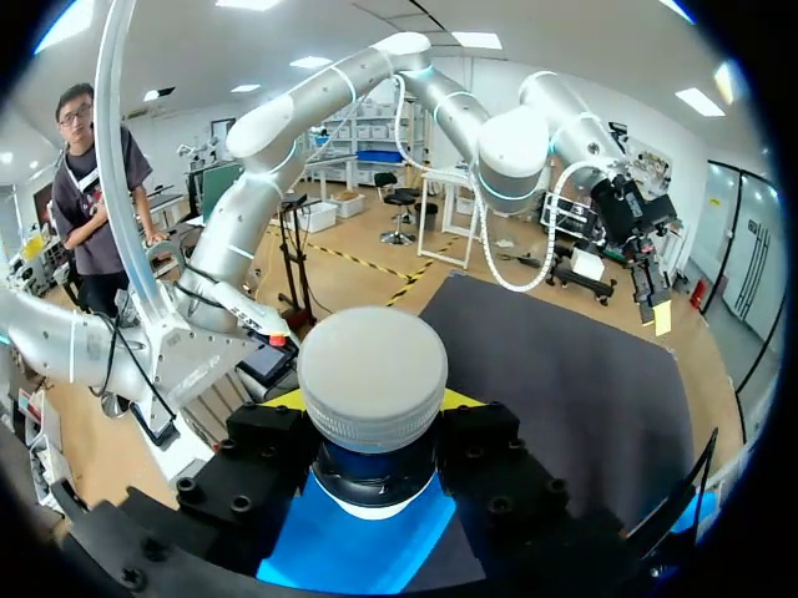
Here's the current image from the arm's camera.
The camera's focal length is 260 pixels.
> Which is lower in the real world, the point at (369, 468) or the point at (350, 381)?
The point at (369, 468).
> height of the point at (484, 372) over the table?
Roughly 0.0 centimeters.
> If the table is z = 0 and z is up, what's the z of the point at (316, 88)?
Roughly 40.2 centimeters.
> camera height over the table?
Roughly 30.8 centimeters.
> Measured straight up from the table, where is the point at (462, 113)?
Roughly 35.7 centimeters.
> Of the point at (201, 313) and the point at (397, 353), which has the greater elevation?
The point at (397, 353).
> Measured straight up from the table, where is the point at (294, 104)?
Roughly 37.1 centimeters.
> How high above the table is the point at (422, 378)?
Roughly 24.8 centimeters.
